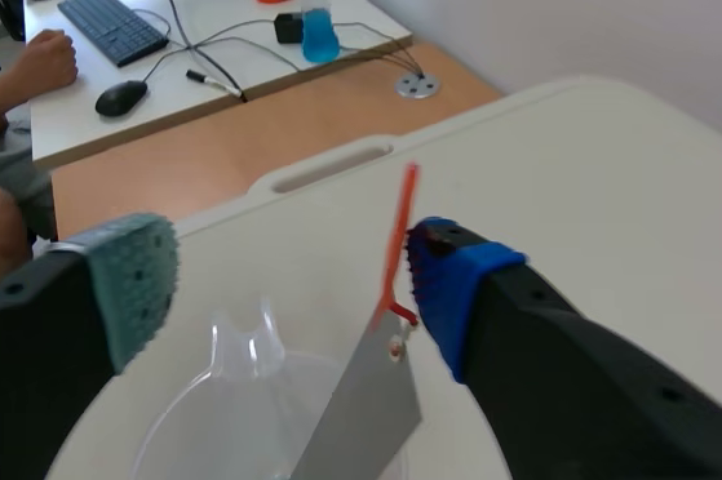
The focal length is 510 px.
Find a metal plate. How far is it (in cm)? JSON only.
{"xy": [413, 85], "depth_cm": 83.4}
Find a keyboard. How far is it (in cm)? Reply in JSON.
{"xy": [118, 32], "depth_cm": 103.2}
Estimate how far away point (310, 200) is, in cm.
37.0
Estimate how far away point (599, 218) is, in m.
0.33
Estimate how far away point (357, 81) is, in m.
0.86
